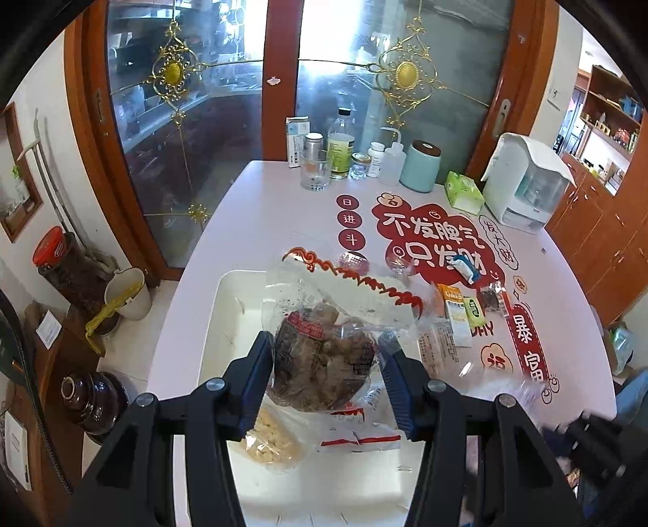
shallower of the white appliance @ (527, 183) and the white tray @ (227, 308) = white tray
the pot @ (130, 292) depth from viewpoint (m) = 0.986
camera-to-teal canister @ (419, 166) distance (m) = 0.613
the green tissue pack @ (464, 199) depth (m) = 0.620
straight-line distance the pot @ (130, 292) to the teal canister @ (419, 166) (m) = 1.358
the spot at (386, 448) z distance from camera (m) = 0.233
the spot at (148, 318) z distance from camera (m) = 1.077
